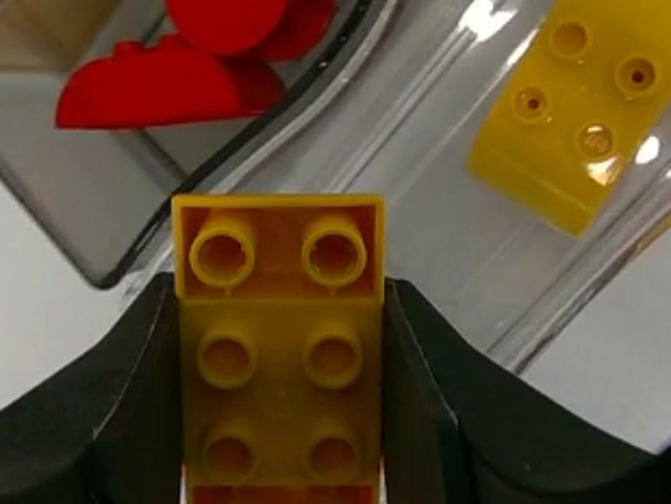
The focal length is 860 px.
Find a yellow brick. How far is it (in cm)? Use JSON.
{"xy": [624, 35], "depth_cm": 18.3}
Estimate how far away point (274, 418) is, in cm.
12.9
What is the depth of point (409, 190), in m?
0.246
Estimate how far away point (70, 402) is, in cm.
8.9
